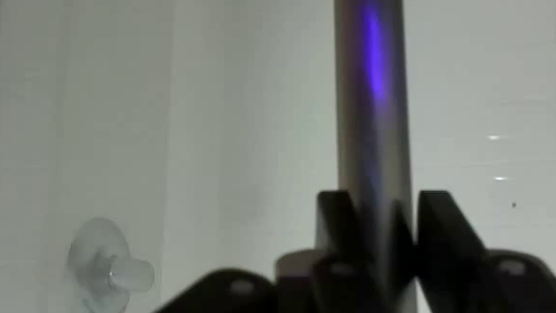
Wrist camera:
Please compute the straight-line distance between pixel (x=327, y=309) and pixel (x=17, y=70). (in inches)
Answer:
~31.6 inches
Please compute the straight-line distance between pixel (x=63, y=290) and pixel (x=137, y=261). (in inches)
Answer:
~6.3 inches
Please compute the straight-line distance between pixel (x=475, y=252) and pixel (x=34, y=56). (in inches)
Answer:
~31.8 inches
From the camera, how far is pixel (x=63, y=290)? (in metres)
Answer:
~0.920 metres
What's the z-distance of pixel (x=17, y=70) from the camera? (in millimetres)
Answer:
~836 millimetres
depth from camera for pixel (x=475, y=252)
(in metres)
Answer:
~0.138 metres
